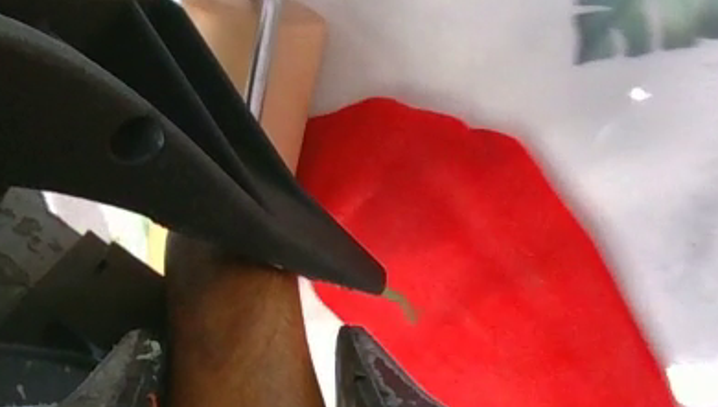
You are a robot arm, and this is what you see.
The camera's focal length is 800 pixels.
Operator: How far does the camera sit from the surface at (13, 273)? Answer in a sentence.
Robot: From the viewpoint of this photo, the surface at (13, 273) is 14.8 cm away.
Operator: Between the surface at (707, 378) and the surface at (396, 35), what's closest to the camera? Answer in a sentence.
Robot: In the depth comparison of the surface at (707, 378) and the surface at (396, 35), the closer one is the surface at (707, 378).
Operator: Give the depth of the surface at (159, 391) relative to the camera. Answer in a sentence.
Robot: Seen from the camera, the surface at (159, 391) lies at a depth of 11.5 cm.
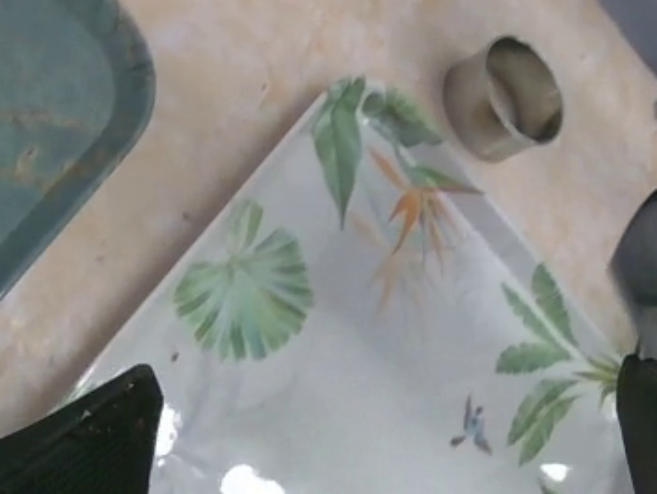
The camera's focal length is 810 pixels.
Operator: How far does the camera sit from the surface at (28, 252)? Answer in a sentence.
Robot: From the viewpoint of this photo, the surface at (28, 252) is 29.7 cm away.
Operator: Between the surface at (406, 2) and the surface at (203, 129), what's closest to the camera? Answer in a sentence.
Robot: In the depth comparison of the surface at (406, 2) and the surface at (203, 129), the closer one is the surface at (203, 129).
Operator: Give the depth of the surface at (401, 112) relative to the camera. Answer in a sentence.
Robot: Seen from the camera, the surface at (401, 112) lies at a depth of 43.4 cm.
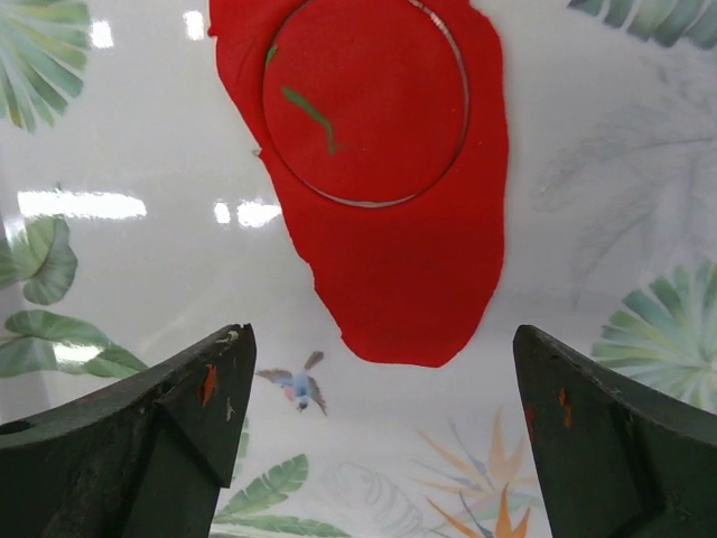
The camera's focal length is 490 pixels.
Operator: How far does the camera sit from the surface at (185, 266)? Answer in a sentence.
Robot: From the viewpoint of this photo, the surface at (185, 266) is 18.9 cm away.
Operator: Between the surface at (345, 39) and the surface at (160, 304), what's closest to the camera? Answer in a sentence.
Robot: In the depth comparison of the surface at (345, 39) and the surface at (160, 304), the closer one is the surface at (345, 39).
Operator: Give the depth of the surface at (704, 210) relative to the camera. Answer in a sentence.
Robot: Seen from the camera, the surface at (704, 210) lies at a depth of 14.9 cm.
